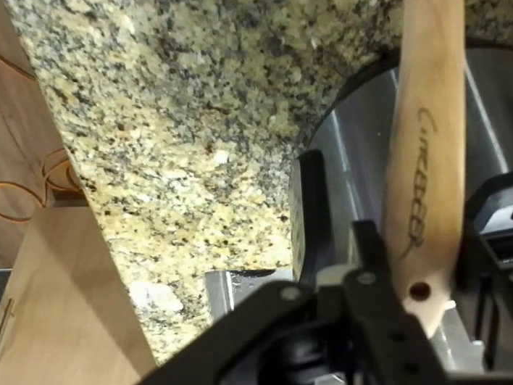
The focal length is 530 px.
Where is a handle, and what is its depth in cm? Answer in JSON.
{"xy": [424, 176], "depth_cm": 14.8}
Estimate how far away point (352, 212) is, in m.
0.328
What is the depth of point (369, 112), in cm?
35.7
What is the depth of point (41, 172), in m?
1.675
